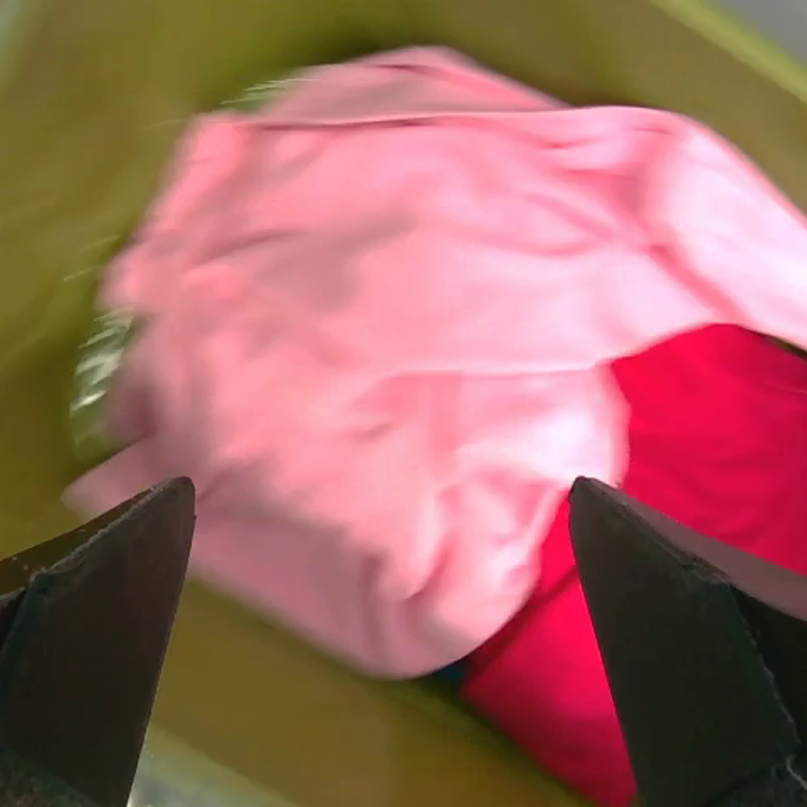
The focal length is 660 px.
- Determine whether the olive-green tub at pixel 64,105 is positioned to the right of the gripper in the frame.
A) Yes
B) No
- B)
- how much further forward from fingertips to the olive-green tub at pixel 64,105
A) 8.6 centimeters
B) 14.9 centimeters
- B)
